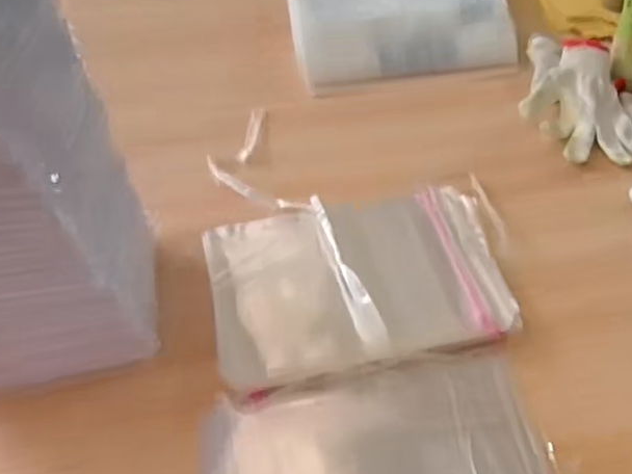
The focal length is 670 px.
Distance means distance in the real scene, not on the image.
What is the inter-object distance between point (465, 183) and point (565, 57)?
0.24 meters

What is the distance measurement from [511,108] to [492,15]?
0.605 feet

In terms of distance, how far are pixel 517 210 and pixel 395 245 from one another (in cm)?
14.0

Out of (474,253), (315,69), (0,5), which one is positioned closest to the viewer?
(0,5)

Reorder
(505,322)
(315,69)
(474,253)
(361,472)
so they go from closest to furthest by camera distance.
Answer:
(361,472) → (505,322) → (474,253) → (315,69)

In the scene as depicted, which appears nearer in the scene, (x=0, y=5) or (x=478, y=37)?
(x=0, y=5)

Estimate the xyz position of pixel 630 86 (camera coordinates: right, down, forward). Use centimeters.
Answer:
(41.0, -19.6, 81.6)

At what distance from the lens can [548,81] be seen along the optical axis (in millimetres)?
801

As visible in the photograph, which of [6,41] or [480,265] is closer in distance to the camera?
[6,41]

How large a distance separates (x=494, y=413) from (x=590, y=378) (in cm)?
9.3

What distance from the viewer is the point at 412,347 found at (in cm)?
56.5

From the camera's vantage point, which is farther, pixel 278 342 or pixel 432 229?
pixel 432 229

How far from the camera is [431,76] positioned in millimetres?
890

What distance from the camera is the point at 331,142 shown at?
2.660 feet

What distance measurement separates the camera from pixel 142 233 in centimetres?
64.7

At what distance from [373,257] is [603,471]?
0.908 feet

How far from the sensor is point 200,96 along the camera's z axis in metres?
0.89

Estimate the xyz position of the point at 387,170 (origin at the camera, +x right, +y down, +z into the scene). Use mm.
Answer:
(85, -77, 771)

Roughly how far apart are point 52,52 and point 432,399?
1.261 ft

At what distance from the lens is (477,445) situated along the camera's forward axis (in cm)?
51.4

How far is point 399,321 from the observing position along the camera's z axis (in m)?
0.58

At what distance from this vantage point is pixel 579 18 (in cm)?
95.6

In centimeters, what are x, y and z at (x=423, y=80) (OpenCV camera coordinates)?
(14.8, -21.2, 88.8)
